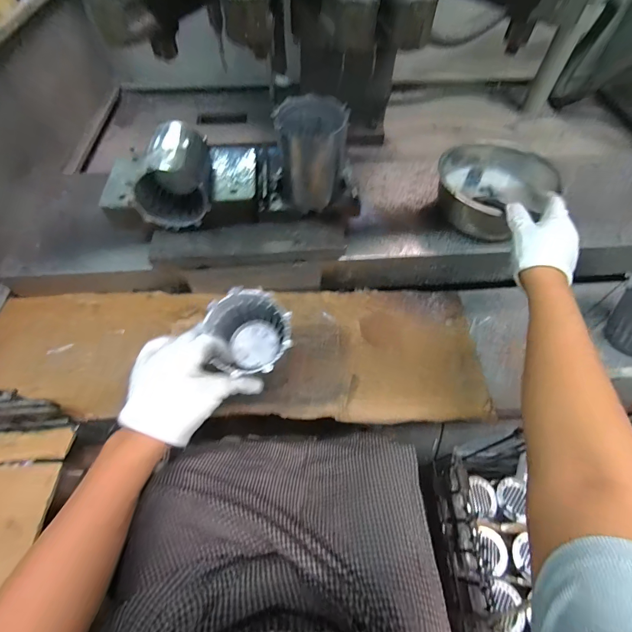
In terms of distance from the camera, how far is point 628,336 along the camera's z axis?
1.851 feet

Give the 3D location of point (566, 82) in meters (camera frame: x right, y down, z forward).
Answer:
(0.780, -0.728, 1.062)

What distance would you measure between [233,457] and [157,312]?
35.1 cm

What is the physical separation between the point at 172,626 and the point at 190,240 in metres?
0.47

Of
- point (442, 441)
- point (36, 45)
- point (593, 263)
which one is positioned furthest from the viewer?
point (442, 441)

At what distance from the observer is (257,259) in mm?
511

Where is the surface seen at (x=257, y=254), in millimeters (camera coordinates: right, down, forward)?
(-86, -91, 504)

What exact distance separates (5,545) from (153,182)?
0.47 metres

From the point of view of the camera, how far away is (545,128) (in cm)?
98.6

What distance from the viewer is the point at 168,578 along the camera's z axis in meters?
0.46

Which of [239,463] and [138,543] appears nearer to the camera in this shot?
[138,543]

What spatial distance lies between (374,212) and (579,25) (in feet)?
2.60

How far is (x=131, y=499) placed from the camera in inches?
12.20

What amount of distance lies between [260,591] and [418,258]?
50.8 cm

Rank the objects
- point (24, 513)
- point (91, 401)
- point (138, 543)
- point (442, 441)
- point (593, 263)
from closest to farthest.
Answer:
point (24, 513)
point (91, 401)
point (138, 543)
point (593, 263)
point (442, 441)

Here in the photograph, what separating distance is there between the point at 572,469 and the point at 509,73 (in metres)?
1.15

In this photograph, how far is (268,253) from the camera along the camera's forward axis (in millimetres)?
507

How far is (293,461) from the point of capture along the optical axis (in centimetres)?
70.1

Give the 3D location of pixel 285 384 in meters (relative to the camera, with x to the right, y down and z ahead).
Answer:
(-0.044, 0.096, 0.481)

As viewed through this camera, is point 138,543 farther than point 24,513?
Yes

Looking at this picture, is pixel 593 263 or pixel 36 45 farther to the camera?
pixel 36 45

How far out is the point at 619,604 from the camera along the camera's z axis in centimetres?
19.2

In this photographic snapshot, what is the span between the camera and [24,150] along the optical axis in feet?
2.25
